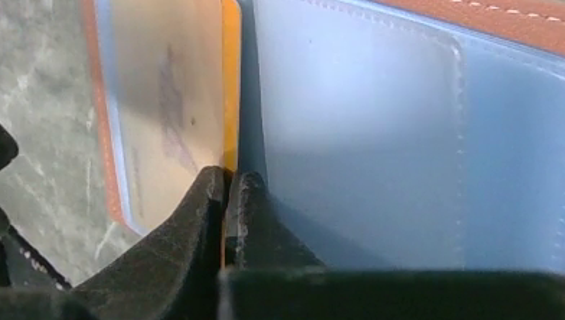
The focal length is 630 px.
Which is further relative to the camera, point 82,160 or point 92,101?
point 82,160

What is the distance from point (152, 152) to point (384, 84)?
0.288 ft

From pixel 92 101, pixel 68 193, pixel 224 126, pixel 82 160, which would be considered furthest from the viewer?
pixel 68 193

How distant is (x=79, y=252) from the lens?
0.264m

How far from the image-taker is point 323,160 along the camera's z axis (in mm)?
135

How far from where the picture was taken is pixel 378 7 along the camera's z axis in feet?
0.371

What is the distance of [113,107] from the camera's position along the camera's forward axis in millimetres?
190

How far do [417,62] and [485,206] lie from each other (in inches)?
1.09

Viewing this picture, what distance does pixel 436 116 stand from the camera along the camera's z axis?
0.112 meters

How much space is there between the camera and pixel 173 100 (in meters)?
0.168

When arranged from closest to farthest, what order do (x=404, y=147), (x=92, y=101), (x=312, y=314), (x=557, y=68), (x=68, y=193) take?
(x=312, y=314) → (x=557, y=68) → (x=404, y=147) → (x=92, y=101) → (x=68, y=193)

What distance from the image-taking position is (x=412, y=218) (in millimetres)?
122

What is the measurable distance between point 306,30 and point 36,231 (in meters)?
0.213

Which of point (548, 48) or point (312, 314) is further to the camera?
point (548, 48)

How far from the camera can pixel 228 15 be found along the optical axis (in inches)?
5.50

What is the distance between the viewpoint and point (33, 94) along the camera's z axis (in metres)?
0.242

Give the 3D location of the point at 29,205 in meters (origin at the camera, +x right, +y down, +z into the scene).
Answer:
(-0.117, 0.021, 0.288)

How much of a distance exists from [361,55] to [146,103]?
80mm

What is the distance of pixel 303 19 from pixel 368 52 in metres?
0.017

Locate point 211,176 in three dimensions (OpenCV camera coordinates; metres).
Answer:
(-0.016, 0.003, 0.135)

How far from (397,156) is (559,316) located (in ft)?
0.288

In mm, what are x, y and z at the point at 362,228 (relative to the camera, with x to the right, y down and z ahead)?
(17, 14, 133)
